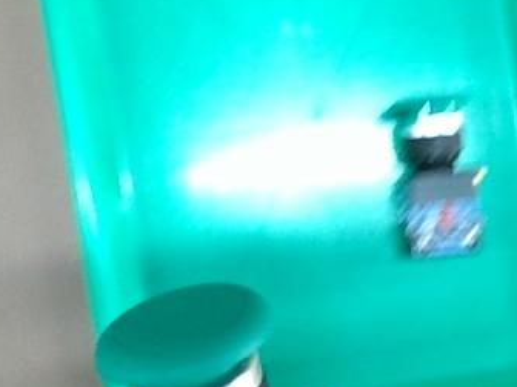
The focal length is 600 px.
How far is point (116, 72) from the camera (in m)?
0.313
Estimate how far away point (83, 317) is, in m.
0.315
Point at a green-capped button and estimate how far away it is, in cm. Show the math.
Position in the image: (176, 341)
Opposite edges: (95, 358), (270, 323)
Size in pixels = sqrt((270 - 95)^2 + (358 - 323)^2) = 178 px
Physical size: about 4.0 cm
Depth = focal length * physical size / size in pixels = 600 * 4.0 / 178 = 13.5 cm
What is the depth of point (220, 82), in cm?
31.4
